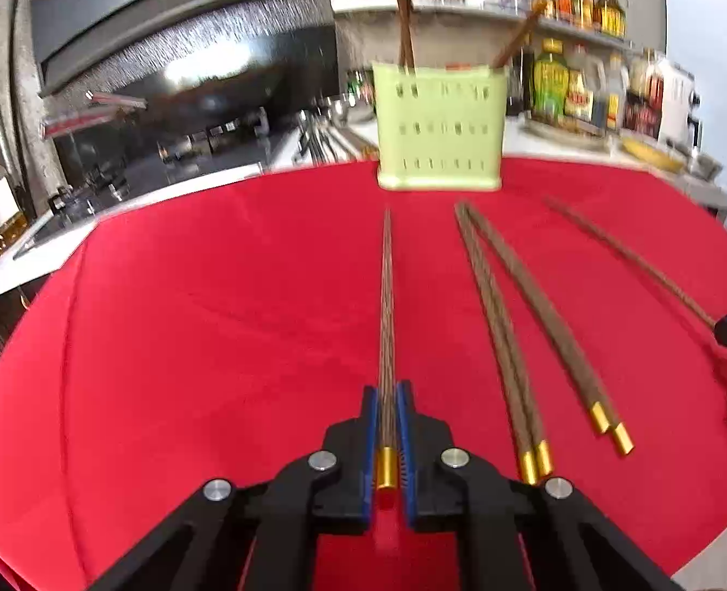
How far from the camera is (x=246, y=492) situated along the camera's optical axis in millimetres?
69

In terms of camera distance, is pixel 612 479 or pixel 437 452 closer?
pixel 437 452

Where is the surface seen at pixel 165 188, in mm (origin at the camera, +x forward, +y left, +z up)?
(462, 327, 180)

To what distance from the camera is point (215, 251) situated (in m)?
0.285

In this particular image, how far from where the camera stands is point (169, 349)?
19.7 centimetres

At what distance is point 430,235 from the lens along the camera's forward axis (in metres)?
0.271

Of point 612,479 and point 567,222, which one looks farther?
point 567,222

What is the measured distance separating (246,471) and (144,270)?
9.57 inches

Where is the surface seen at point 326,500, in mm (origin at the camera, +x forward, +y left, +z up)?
(66, 9, -46)

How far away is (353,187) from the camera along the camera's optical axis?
1.182ft

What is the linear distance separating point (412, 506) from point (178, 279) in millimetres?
266

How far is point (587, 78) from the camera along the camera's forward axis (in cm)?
61.2

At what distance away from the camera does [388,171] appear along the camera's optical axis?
35.3 centimetres

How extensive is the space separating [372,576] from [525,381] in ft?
0.385

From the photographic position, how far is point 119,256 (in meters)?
0.314

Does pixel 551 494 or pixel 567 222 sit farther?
pixel 567 222

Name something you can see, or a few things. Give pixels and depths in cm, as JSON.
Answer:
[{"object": "green utensil holder", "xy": [440, 129], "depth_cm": 30.9}, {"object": "red tablecloth", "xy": [178, 329], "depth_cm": 21.1}, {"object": "red counter", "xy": [194, 302], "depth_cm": 23.2}, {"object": "chopstick", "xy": [387, 297], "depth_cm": 21.0}]

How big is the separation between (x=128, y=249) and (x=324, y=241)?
0.251 meters
